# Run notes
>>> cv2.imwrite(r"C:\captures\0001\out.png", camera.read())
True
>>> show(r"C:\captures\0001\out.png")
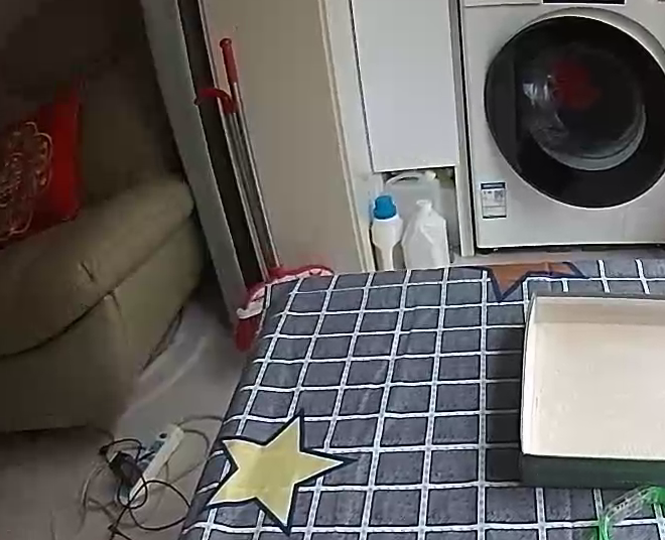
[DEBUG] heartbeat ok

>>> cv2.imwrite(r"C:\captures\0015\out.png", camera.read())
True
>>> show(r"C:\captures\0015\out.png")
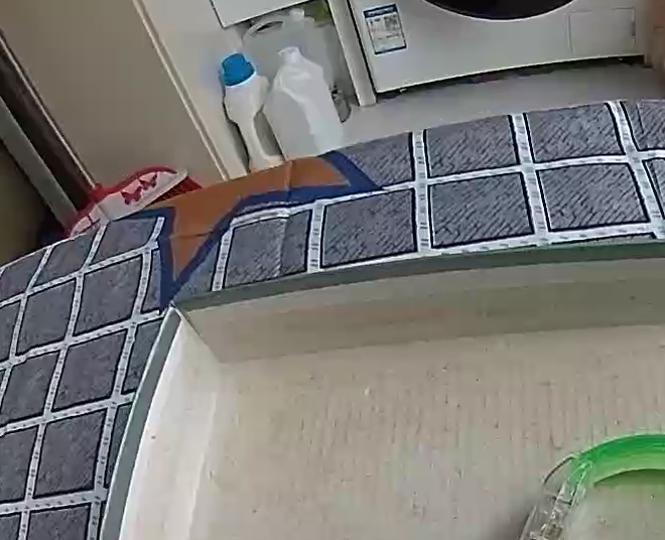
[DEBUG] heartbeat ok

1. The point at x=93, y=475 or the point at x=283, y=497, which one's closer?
That's the point at x=283, y=497.
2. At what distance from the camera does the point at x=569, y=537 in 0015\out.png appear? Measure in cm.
14 centimeters, roughly.
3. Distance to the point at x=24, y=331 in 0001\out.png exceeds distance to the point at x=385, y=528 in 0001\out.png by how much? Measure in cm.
80 centimeters more distance.
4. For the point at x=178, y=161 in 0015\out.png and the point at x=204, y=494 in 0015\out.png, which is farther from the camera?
The farther one is the point at x=178, y=161 in 0015\out.png.
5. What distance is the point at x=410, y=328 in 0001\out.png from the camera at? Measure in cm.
62 centimeters or so.
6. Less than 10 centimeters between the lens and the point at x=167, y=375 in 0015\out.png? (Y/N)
N
